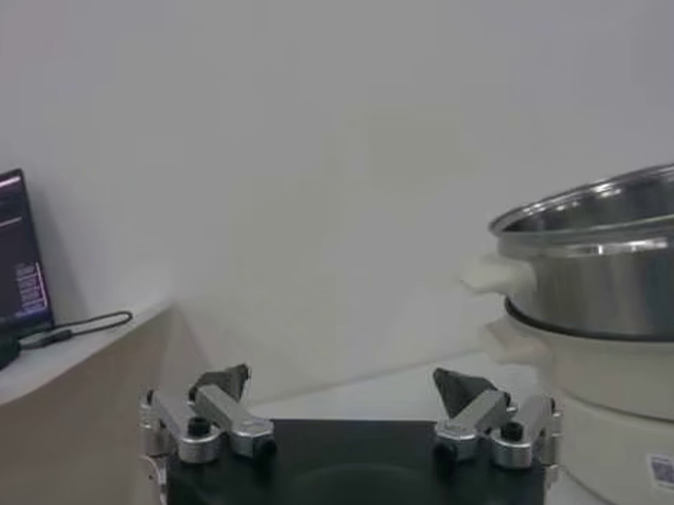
Input: Which of these two is further from the camera: the point at (x=562, y=393), the point at (x=103, y=98)? Tell me briefly.
Output: Farther: the point at (x=103, y=98)
Input: what depth is the point at (x=185, y=241) at
Tell me briefly.
Output: About 74.7 centimeters from the camera.
Input: How far off is the point at (x=321, y=74) from whoever took this picture? Answer in a sentence.
Output: It's roughly 69.1 centimeters from the lens.
Input: depth from camera for the point at (x=261, y=303)
Tell me briefly.
Output: 74.5 centimeters or so.
Input: Let me know the depth of the point at (x=158, y=45). Tell me briefly.
Output: Roughly 71.3 centimeters from the viewpoint.
Input: Camera-to-point at (x=116, y=475) range? Answer in a sentence.
Output: I'd say 81.4 centimeters.
